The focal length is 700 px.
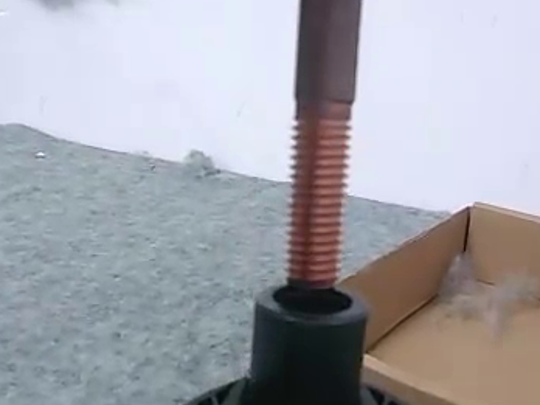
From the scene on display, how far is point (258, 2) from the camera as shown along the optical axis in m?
0.517

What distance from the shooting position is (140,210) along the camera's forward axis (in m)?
0.494

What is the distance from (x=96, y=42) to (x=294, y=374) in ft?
1.841

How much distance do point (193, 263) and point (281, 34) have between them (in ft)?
0.646

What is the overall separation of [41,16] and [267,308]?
0.607 meters

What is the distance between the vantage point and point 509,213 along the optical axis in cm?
33.3

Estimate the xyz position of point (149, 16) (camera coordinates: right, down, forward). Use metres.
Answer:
(-0.094, -0.147, 0.582)

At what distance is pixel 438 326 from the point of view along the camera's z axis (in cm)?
32.1

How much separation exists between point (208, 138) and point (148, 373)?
30.8 cm

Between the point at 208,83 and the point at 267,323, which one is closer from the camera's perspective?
the point at 267,323

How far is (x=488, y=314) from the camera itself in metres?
0.325

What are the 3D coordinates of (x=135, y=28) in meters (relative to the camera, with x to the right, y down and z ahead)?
(-0.107, -0.140, 0.594)

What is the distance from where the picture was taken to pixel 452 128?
1.487 feet

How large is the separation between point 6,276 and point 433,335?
234mm

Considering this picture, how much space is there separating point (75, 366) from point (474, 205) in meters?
0.202

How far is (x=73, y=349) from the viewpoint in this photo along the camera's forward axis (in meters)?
0.320

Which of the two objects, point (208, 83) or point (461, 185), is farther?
point (208, 83)

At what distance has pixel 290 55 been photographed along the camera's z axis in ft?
1.685

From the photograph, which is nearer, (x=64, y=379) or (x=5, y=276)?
(x=64, y=379)

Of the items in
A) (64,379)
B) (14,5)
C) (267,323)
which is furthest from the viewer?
(14,5)

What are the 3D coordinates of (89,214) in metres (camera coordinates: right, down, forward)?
(-0.121, 0.009, 0.487)

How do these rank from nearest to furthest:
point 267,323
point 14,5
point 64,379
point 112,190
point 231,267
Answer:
point 267,323, point 64,379, point 231,267, point 112,190, point 14,5

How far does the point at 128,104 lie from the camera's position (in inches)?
24.55
